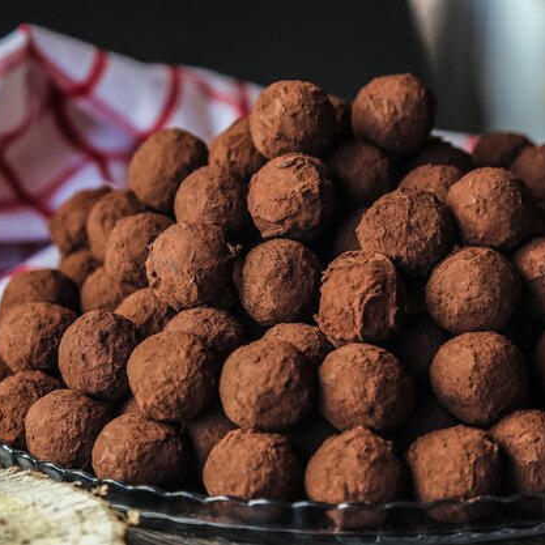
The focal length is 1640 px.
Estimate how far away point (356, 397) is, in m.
0.422
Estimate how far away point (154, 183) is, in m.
0.498
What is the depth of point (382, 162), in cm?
47.9
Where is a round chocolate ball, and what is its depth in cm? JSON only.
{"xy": [473, 290], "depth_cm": 43.5}
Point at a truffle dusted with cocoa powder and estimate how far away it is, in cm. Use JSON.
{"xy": [478, 377], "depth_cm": 42.8}
